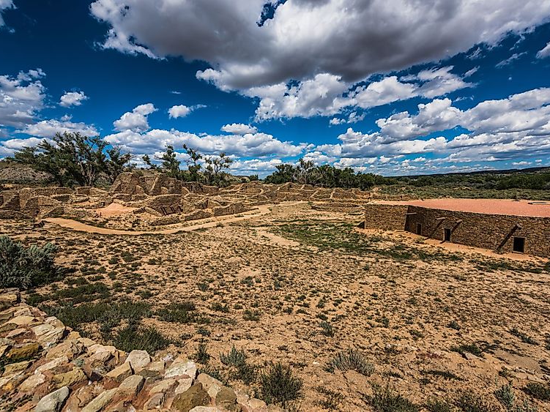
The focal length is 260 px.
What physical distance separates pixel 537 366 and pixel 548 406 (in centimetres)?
160

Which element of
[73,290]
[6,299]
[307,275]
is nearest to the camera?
[6,299]

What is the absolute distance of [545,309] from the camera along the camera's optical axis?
877 centimetres

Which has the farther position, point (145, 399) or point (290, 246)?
point (290, 246)

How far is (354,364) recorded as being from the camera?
543 centimetres

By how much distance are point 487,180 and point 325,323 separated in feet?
307

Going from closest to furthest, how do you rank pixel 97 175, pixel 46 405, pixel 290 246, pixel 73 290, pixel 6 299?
pixel 46 405, pixel 6 299, pixel 73 290, pixel 290 246, pixel 97 175

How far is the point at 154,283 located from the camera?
971cm

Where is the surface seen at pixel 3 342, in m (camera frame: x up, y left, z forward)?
(-2.09, 4.14, 4.05)

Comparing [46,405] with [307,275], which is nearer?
[46,405]

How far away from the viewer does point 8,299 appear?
5.88 m

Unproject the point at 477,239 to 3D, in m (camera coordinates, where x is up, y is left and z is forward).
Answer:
(-2.21, -13.19, 16.98)

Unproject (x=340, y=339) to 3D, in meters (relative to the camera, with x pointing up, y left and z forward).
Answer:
(-3.46, -1.71, 6.80)

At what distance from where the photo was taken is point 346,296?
9.69 meters

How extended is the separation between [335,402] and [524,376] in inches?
175

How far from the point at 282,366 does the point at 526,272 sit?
46.6 feet

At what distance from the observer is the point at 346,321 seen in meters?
7.82

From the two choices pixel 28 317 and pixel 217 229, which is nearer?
pixel 28 317

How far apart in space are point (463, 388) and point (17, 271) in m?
12.0

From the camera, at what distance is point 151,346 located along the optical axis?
5246mm

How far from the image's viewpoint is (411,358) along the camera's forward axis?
6.02 m

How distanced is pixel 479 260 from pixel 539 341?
8864 millimetres

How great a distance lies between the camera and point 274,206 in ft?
125
